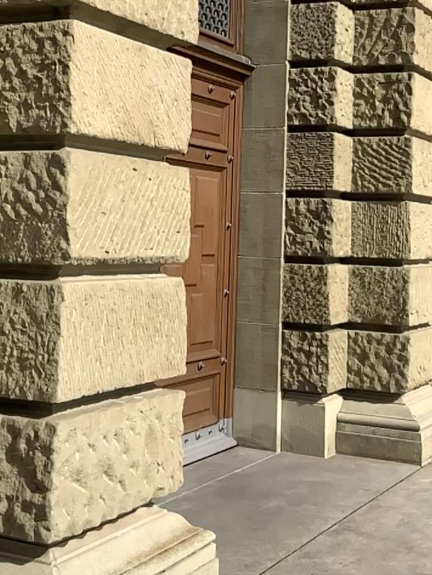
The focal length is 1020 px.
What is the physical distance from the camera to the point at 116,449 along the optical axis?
4.34 meters

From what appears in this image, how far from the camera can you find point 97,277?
4092 millimetres

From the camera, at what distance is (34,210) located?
13.0 ft

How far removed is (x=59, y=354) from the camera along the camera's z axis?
3890 millimetres

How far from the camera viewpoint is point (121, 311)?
4.22 metres

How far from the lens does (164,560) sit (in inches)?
171

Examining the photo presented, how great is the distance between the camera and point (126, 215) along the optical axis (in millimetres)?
4182

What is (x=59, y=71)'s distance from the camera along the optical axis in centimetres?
390

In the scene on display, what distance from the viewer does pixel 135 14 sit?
4.16m
